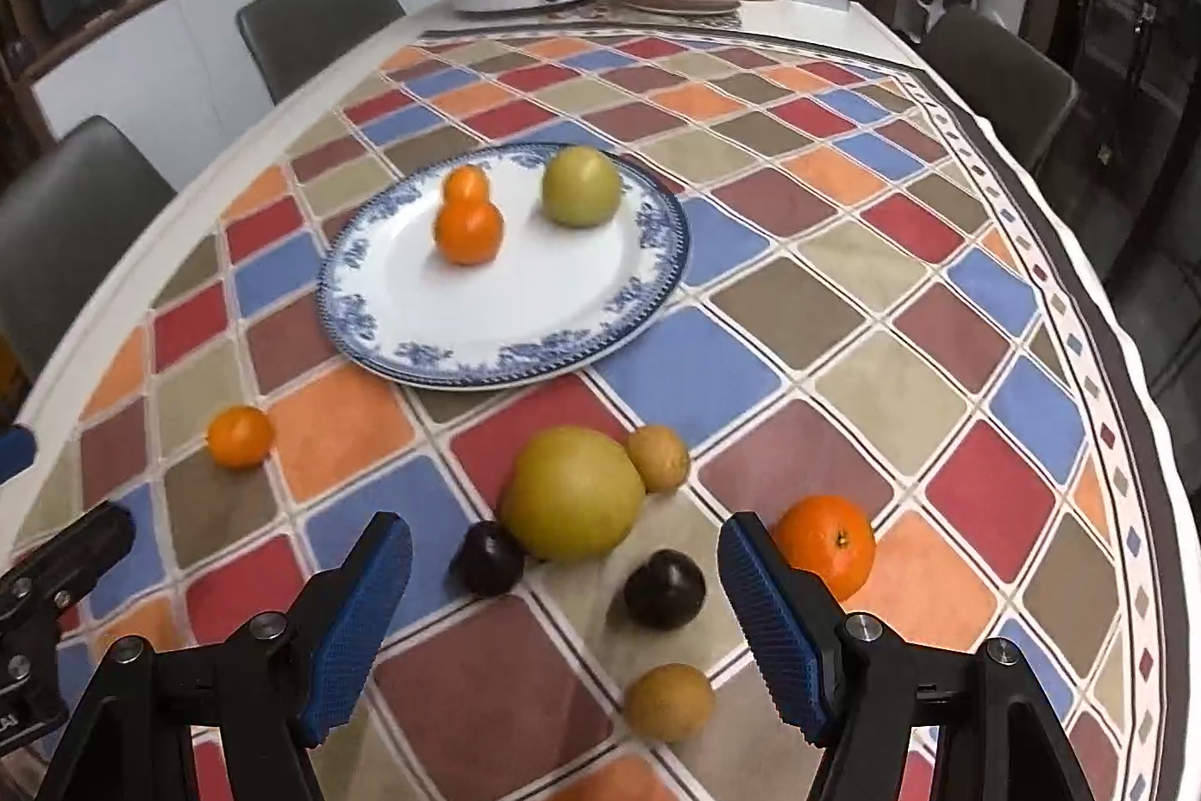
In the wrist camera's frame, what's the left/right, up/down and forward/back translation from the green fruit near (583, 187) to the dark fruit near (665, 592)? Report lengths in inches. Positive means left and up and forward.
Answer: -0.9, -7.0, -5.0
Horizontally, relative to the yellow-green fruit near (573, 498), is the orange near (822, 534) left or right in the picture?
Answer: right
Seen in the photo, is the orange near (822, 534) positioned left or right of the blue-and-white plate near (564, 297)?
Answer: right
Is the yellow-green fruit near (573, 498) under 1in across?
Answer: no
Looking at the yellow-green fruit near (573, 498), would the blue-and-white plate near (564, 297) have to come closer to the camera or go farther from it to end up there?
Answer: closer
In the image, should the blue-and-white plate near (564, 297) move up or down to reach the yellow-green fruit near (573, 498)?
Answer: down
